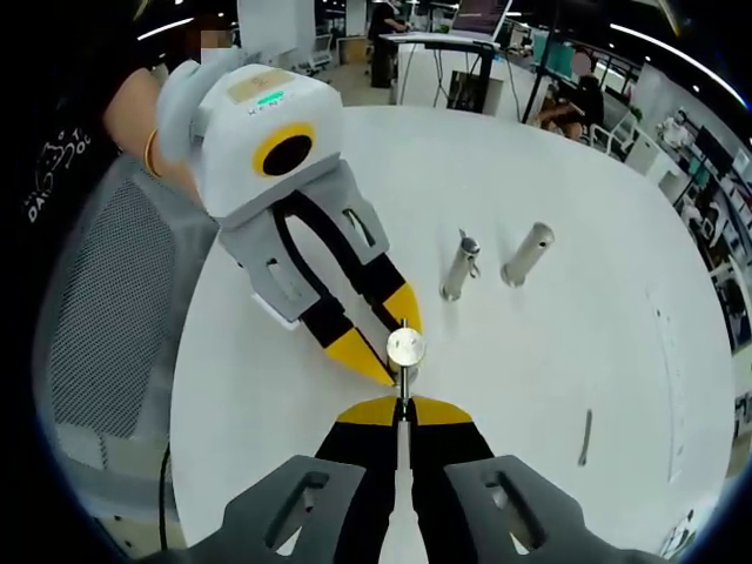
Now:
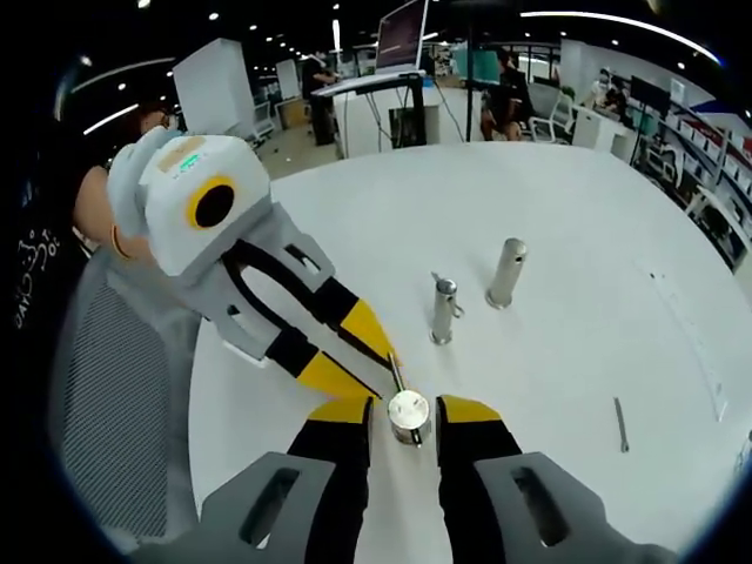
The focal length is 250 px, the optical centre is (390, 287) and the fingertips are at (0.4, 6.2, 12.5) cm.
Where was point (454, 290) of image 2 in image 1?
[476, 251]
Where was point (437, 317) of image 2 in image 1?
[453, 272]
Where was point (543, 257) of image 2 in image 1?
[564, 252]
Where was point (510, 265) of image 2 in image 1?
[532, 248]
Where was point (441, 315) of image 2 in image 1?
[457, 271]
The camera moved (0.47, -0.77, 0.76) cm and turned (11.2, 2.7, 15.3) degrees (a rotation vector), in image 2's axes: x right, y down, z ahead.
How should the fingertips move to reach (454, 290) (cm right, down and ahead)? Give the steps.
Same point in image 1: (476, 251)
Lens distortion: small
Without the rotation = (476, 251) rotated by (-11.2, -2.7, -15.3) degrees = (456, 281)
Shift in y = 281 − 290 = -9 px, too small to triangulate
Estimated depth ≈ 14.9 cm
Right of the camera = (x − centre x) × depth / focal length = (454 − 390) × 14.9 / 250 = 3.8 cm
Down from the camera = (y − centre y) × depth / focal length = (290 − 287) × 14.9 / 250 = 0.2 cm
From the fingertips = (right, down, depth) − fingertips = (3.8, 0.2, 14.9) − (0.4, 6.2, 12.5) = (3.4, -6.0, 2.4) cm
Is that point where the fingertips would close? no
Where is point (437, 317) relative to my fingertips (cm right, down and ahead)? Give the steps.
Same point in image 1: (453, 272)
Lens distortion: too large to triangulate
Estimated depth ≈ 17.2 cm
Right of the camera = (x − centre x) × depth / focal length = (437 − 390) × 17.2 / 250 = 3.2 cm
Down from the camera = (y − centre y) × depth / focal length = (317 − 287) × 17.2 / 250 = 2.1 cm
From the fingertips = (right, down, depth) − fingertips = (3.2, 2.1, 17.2) − (0.4, 6.2, 12.5) = (2.8, -4.1, 4.7) cm
Is that point where the fingertips would close? no
